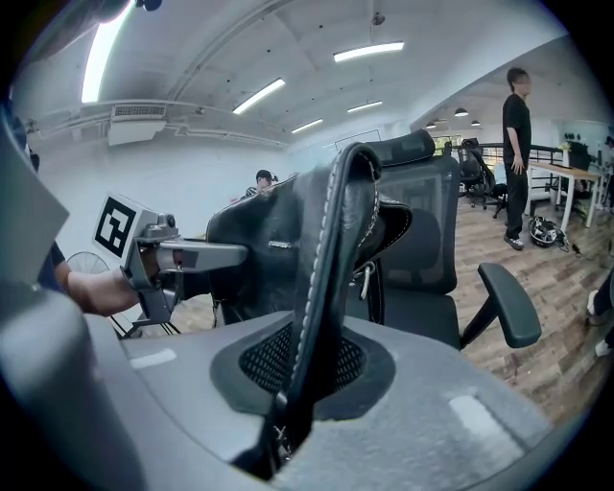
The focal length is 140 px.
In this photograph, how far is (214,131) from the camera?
2529 mm

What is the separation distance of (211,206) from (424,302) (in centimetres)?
398.5

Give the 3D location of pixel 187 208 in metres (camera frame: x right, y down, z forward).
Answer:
(-2.617, -0.721, 2.606)

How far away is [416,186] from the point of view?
496mm

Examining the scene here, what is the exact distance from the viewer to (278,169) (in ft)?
16.019

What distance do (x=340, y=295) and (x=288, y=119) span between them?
5.900 m

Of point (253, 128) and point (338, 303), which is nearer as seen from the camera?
point (338, 303)

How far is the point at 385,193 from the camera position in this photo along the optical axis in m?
0.585

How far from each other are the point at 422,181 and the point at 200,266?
2.409 feet

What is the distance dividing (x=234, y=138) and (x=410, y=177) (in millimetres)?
4409

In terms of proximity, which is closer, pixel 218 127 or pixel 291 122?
pixel 218 127

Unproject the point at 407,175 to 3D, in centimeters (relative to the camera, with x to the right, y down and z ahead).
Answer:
(43.0, -28.3, 52.2)

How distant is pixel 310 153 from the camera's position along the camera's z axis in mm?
4907

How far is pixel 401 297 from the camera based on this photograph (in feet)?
1.751

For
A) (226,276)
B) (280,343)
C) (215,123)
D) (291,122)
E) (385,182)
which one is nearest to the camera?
(280,343)

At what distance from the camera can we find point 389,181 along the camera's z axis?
57.5 cm

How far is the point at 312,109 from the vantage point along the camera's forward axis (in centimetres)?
382.6

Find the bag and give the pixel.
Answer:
(268, 249)
